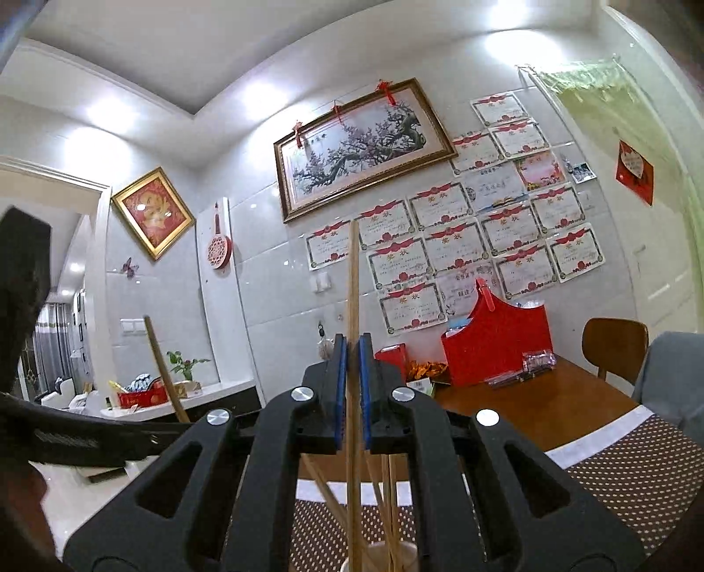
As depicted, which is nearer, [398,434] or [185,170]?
[398,434]

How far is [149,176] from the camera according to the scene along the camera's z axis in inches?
54.87

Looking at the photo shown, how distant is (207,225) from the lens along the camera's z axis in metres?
1.684

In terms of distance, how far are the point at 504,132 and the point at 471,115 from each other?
0.186m

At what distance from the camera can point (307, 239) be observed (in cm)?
140.4

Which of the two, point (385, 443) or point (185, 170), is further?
point (185, 170)

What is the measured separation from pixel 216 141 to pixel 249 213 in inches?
28.80

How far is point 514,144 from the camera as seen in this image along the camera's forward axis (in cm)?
104.0

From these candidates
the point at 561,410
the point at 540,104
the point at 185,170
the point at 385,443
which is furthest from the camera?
the point at 185,170

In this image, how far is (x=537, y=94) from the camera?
0.984 m

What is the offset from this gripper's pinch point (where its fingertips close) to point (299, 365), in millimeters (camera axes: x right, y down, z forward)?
(-287, 462, 1228)

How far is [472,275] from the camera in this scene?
1.086m

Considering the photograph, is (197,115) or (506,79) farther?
(197,115)

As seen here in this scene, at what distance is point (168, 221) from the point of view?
1.506 m

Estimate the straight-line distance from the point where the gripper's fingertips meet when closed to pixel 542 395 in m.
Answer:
0.709

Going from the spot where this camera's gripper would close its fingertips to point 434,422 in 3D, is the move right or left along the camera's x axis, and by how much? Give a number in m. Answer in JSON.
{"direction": "right", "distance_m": 0.022}

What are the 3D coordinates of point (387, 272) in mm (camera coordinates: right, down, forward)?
(154, 5, 1229)

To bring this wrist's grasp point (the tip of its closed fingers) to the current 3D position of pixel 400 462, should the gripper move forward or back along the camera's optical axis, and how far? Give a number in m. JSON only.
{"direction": "forward", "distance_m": 0.358}

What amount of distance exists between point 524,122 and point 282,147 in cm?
140.2

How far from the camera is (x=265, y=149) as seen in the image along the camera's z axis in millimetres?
1604

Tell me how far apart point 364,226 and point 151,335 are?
119.9 cm

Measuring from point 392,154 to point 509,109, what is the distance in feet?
2.269

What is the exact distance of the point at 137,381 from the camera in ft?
2.842

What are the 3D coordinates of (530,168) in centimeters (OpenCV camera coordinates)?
(82.6, -48.0, 100.6)

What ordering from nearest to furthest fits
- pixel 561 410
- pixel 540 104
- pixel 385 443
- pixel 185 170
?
pixel 385 443, pixel 561 410, pixel 540 104, pixel 185 170

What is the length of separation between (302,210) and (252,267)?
0.461 meters

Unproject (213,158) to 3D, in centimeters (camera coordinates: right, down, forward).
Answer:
(-111.8, -90.0, 182.5)
